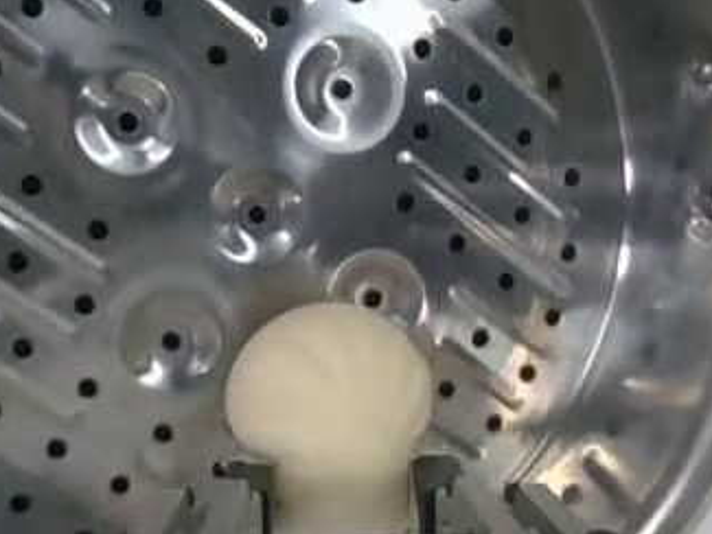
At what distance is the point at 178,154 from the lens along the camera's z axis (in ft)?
0.76

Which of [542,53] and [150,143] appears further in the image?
[542,53]

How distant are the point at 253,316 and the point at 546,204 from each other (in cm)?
11.3

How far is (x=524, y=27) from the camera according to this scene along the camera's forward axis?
10.35 inches

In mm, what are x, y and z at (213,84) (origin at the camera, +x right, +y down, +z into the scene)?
(-46, -59, 233)

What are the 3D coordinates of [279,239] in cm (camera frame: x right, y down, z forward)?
(-2.6, -0.9, 24.3)

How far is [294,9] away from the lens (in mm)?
240

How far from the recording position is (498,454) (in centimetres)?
26.8

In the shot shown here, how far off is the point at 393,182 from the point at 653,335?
10.4 centimetres

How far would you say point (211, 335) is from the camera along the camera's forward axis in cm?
23.9

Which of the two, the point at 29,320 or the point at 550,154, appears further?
the point at 550,154

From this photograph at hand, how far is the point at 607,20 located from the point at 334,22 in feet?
0.31

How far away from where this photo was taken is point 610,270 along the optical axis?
0.27 metres

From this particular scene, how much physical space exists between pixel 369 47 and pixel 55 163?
109 mm

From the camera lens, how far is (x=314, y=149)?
243 millimetres

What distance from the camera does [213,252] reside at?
237 mm

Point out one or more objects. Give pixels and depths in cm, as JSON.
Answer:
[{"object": "perforated tray", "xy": [42, 217], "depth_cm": 22.2}]
